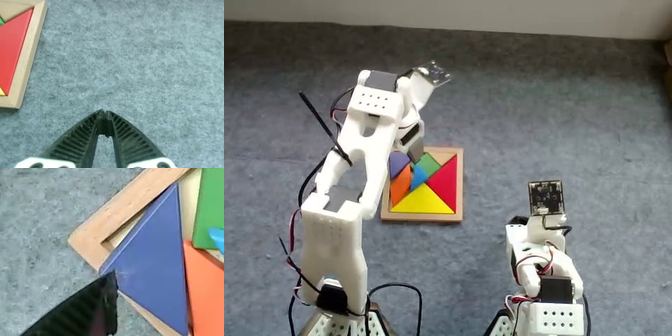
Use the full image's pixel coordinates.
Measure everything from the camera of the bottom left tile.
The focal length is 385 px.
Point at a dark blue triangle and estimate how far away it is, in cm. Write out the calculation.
Position in the image: (155, 257)
Edge pixels: (103, 265), (183, 259)
Apparent span = sqrt((183 - 103)**2 + (265 - 259)**2) = 80 px
Real span ~ 3.2 cm
Depth = focal length * real span / apparent span = 385 * 3.2 / 80 = 15.4 cm
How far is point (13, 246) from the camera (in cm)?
17.1
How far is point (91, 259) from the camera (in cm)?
16.2
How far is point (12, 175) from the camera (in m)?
0.159
